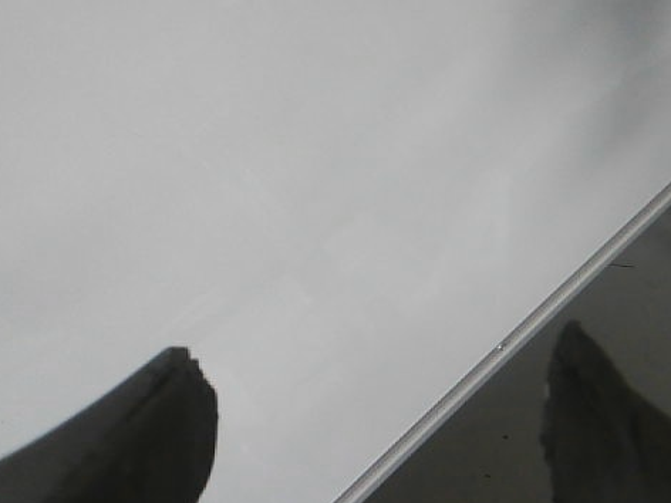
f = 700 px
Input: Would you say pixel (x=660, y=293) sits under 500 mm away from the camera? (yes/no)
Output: No
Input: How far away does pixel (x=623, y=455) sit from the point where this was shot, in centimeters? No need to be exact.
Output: Depth: 9 cm.
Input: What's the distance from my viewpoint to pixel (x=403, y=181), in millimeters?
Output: 414 mm.
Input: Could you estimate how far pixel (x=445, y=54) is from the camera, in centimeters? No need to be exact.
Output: 40 cm, roughly.
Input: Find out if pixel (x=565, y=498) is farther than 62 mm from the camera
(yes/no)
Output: Yes
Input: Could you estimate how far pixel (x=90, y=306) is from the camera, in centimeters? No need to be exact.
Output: Roughly 35 cm.
